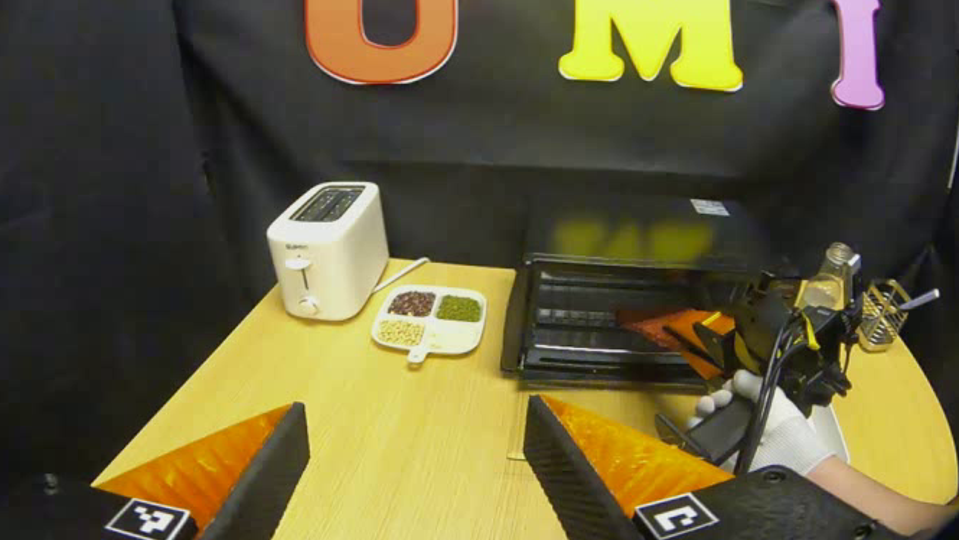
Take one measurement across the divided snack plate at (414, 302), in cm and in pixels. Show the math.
True size ~ 15.0 cm
Edge pixels: (373, 320), (483, 328)
Size in the image = sqrt((483 - 373)**2 + (328 - 320)**2) = 110 px
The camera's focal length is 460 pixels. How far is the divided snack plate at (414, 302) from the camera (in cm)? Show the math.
Depth = focal length * true size / size in the image = 460 * 15.0 / 110 = 62.7 cm
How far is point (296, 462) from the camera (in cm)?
12.6
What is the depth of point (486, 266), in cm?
83.2
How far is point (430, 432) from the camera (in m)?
0.45
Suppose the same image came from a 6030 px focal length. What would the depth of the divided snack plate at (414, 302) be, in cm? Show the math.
Depth = focal length * true size / size in the image = 6030 * 15.0 / 110 = 822.3 cm
